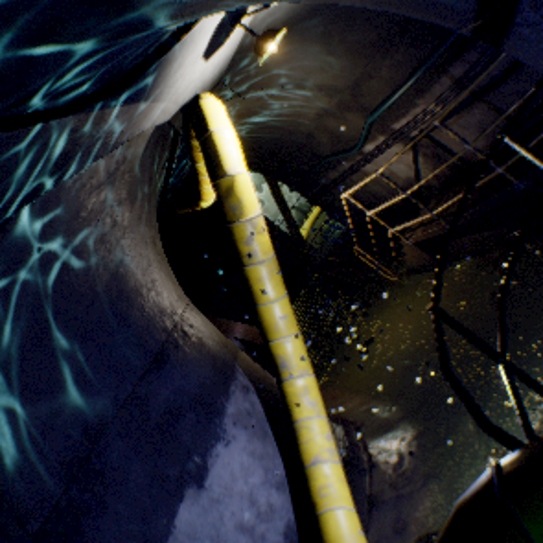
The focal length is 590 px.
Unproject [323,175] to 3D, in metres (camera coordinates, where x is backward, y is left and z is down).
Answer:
(-13.27, -1.07, -2.15)

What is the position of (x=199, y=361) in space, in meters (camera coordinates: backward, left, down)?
(-6.70, 0.84, 1.01)

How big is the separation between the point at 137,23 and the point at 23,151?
1.15 meters

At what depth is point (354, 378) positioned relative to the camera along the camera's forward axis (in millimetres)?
10424

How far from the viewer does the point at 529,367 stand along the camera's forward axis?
6.92 metres

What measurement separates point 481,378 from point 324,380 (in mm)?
4310

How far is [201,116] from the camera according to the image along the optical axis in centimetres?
644

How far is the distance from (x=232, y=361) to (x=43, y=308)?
2.94m

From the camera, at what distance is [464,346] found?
8382 millimetres

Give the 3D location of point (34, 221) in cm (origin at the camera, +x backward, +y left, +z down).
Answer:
(-449, 192, -40)

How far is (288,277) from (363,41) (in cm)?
1159

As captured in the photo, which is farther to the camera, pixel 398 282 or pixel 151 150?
pixel 398 282

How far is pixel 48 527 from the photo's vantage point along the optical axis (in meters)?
4.31

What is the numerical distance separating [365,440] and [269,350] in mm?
1964

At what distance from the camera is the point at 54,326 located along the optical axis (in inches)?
197

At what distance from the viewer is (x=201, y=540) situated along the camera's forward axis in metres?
5.27

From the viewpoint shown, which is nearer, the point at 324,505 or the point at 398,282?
the point at 324,505

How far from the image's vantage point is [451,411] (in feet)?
23.9

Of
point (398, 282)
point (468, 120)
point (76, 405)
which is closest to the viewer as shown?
point (76, 405)

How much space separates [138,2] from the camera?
7.70 ft

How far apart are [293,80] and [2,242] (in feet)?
21.6

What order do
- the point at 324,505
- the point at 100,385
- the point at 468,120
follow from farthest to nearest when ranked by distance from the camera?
1. the point at 468,120
2. the point at 324,505
3. the point at 100,385
